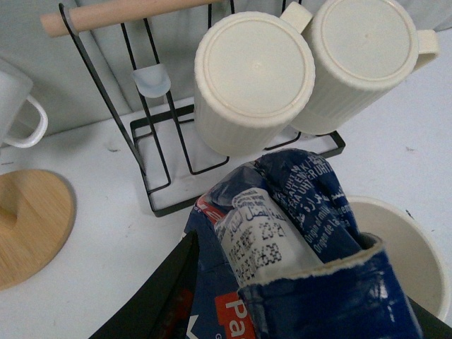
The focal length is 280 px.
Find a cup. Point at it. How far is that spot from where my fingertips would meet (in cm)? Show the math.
Where the fingertips would meet: at (250, 233), depth: about 10.2 cm
Cup: at (366, 44), depth: about 17.9 cm
Forward = object depth - fingertip depth = 17.9 - 10.2 = 7.7 cm
Right of the fingertips: about 8.1 cm
Down from the fingertips: about -10.4 cm
Distance = sqrt(forward^2 + right^2 + down^2) = sqrt(7.7^2 + 8.1^2 + (-10.4)^2) = 15.3 cm
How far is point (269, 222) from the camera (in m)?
0.064
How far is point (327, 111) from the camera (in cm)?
21.4
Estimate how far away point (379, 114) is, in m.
0.357
